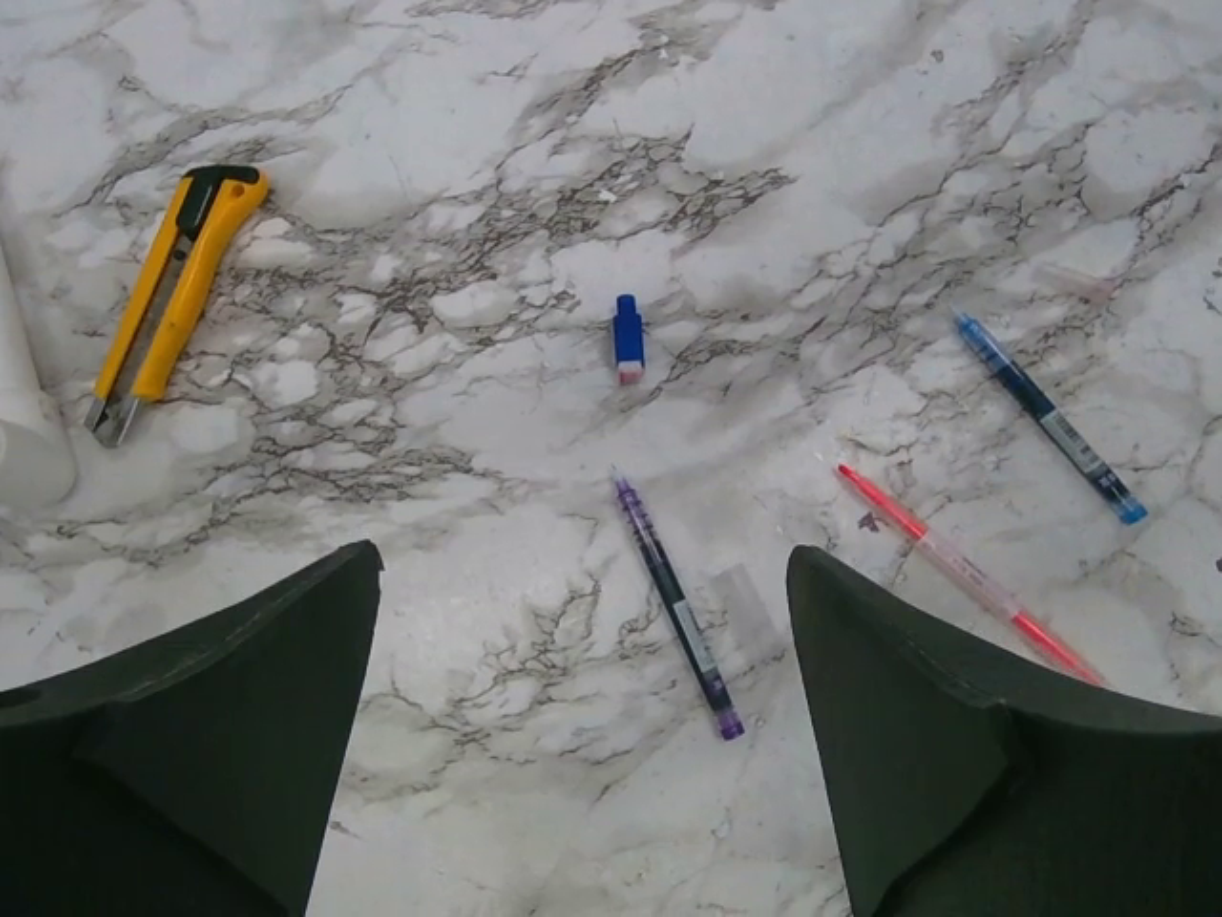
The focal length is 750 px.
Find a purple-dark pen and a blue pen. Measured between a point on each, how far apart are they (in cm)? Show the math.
Purple-dark pen: pixel (707, 669), depth: about 30.5 cm
Blue pen: pixel (982, 342), depth: about 33.5 cm
Gap across the image: about 18.9 cm
Depth gap = 33.5 - 30.5 = 3.0 cm
Total distance = sqrt(gap across the image^2 + depth gap^2) = sqrt(18.9^2 + 3.0^2) = 19.1 cm
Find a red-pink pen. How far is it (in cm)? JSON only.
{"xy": [948, 558], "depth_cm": 31.2}
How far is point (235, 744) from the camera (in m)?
0.092
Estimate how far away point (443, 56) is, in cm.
38.3
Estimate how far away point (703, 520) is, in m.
0.326
